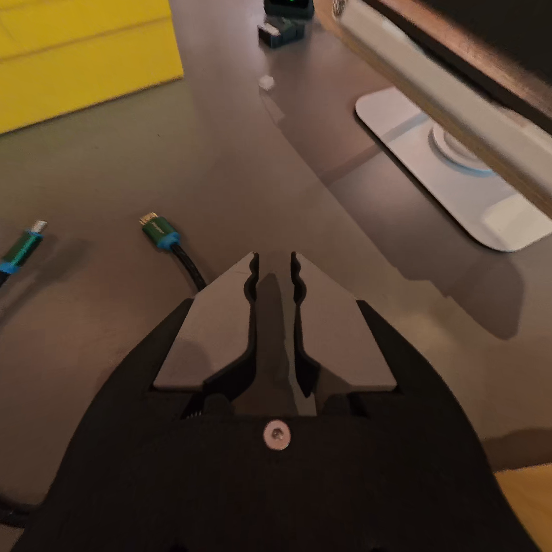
[INFO] the yellow bin near (83,59) distance from viewpoint: 22 centimetres.
[INFO] pixel (355,31) camera range: 16 centimetres.
[INFO] estimated depth of pixel (295,72): 29 centimetres.
[INFO] measured depth of pixel (104,69): 24 centimetres.
[INFO] pixel (232,262) camera depth: 19 centimetres.
[INFO] camera-nearest of pixel (433,144) and pixel (26,221): Pixel (26,221).
[INFO] the yellow bin near (83,59) → pixel (295,72) length: 23 centimetres.
